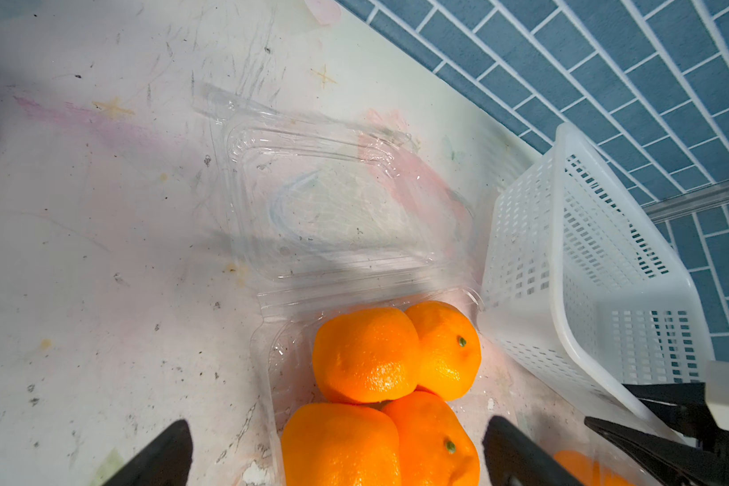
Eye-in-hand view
**Question:** How far are you from the orange at 340,439? Measure from the fingertips. Answer in inches. A rough figure will do.
**Answer:** 3 inches

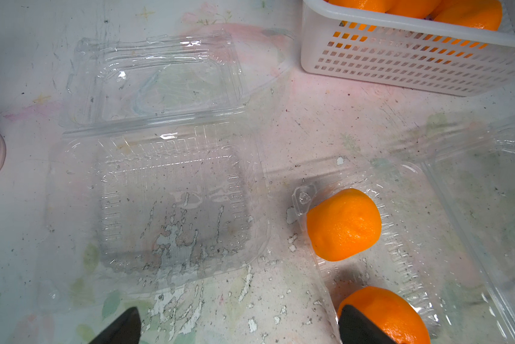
**Question:** How far are you from the orange at 344,222? Measure from the fingertips. Answer in inches. A rough figure will do.
**Answer:** 5 inches

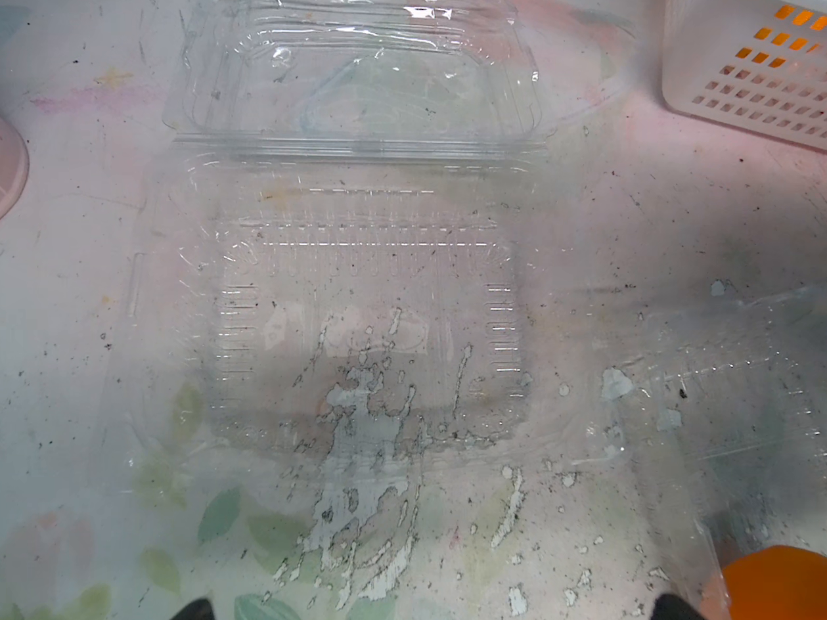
**Question:** How far are you from the white basket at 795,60? Measure from the fingertips. Answer in inches. A rough figure will do.
**Answer:** 14 inches

